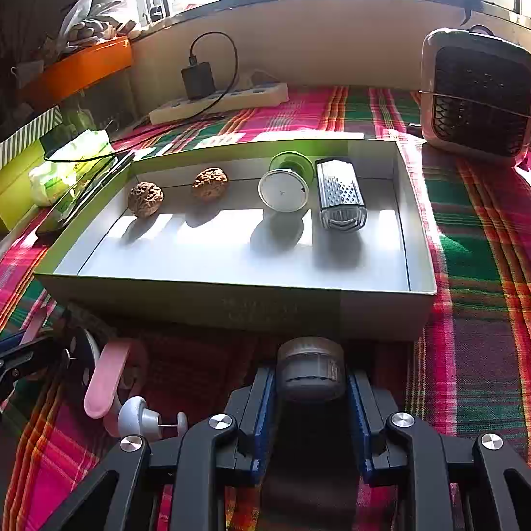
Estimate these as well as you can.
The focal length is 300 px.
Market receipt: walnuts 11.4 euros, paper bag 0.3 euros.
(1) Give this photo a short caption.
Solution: A robot gripper holds a small round item in front of a shallow box on a sunny plaid tablecloth.
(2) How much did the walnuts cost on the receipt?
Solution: 11.4 euros
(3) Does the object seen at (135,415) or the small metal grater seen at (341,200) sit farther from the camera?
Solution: the small metal grater
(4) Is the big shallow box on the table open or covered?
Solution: It is open at the top, with no lid over it.
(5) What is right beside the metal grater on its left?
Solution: A round green container with a pale, flat face is just left of the grater.
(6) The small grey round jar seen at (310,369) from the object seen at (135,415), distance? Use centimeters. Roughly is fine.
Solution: ~7 centimetres
